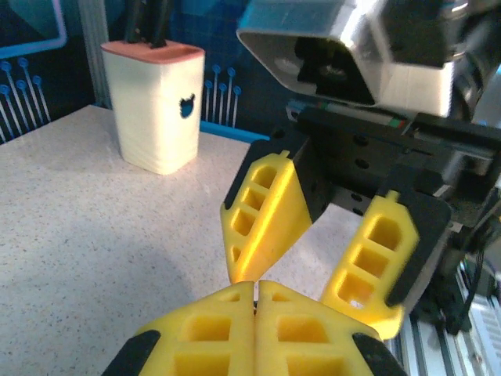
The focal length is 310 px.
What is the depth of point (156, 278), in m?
0.377
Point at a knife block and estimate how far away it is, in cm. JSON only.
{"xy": [155, 84], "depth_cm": 45.6}
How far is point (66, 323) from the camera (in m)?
0.317
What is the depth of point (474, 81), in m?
0.153
